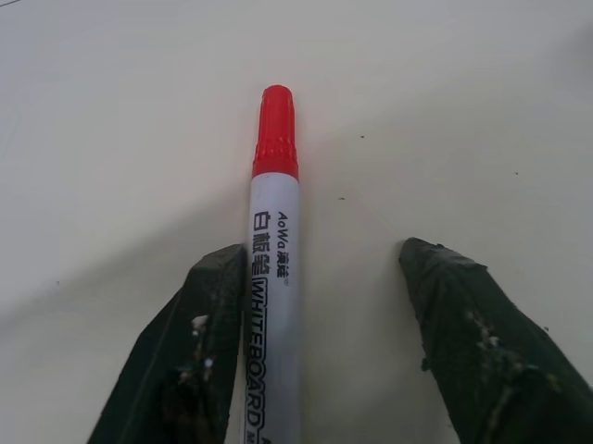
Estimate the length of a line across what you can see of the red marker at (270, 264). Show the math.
Actual size ~ 1.3 cm
Edge pixels: (249, 264), (298, 264)
Size in the image = 298 - 249 = 49 px
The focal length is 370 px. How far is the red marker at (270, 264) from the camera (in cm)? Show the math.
Depth = focal length * actual size / size in the image = 370 * 1.3 / 49 = 9.8 cm
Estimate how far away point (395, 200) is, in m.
0.114
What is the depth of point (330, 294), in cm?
10.3
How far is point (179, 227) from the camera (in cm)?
11.5
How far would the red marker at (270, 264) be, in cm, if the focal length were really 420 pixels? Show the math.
Depth = focal length * actual size / size in the image = 420 * 1.3 / 49 = 11.1 cm
